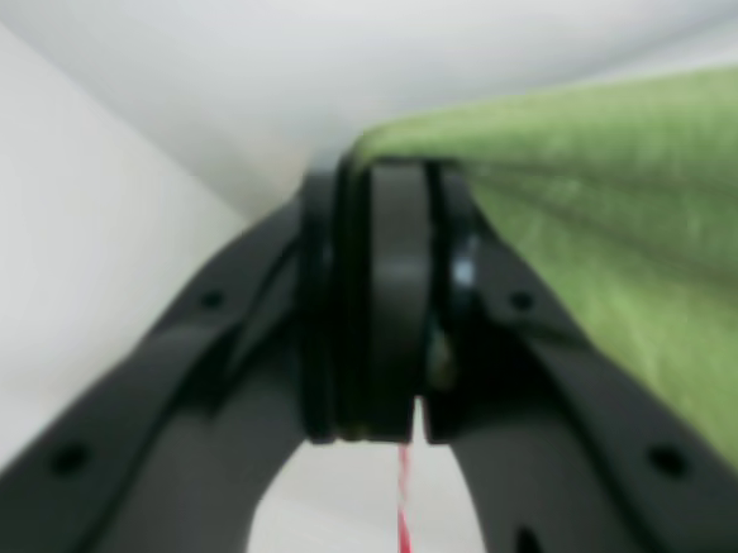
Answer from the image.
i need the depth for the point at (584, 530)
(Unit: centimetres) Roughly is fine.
7

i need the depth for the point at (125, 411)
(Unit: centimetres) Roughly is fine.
7

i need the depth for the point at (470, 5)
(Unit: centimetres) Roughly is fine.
44

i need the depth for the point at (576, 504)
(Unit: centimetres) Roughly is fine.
7

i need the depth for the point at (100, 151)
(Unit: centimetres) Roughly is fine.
59

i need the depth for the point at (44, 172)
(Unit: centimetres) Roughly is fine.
55

